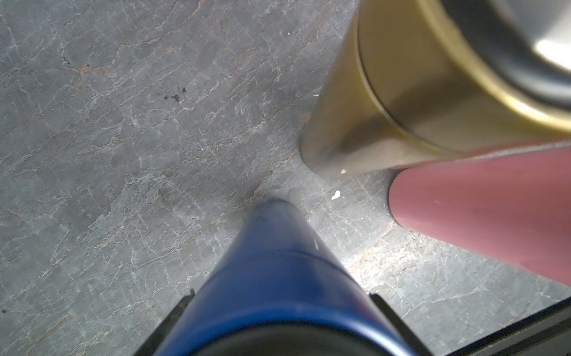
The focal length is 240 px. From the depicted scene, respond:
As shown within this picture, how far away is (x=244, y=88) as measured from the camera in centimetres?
26.2

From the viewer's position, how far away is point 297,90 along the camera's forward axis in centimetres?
26.4

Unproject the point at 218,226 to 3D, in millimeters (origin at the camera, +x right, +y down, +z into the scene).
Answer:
(-73, 49, 260)

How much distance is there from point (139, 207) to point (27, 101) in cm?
16.7

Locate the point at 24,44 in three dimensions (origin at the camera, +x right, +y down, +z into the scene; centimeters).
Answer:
(-29.1, -14.0, 25.7)

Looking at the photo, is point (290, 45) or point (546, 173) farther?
point (290, 45)

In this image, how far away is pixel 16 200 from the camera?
254mm

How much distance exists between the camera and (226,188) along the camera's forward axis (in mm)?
260

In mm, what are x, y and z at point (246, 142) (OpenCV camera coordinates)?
(-43, -37, 262)

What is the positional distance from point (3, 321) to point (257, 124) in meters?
0.334

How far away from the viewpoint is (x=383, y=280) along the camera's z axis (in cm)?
26.3

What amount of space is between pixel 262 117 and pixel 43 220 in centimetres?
26.0

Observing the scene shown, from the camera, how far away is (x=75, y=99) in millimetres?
257

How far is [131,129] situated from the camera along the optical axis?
10.17 inches

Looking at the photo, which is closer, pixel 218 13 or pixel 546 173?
pixel 546 173

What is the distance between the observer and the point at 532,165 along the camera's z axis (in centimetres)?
12.6

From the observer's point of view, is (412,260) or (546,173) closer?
(546,173)

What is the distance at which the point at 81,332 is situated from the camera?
0.833 feet

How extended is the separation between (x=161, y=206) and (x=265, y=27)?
21.7cm

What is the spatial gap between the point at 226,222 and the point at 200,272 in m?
0.056

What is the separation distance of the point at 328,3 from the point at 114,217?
1.063ft
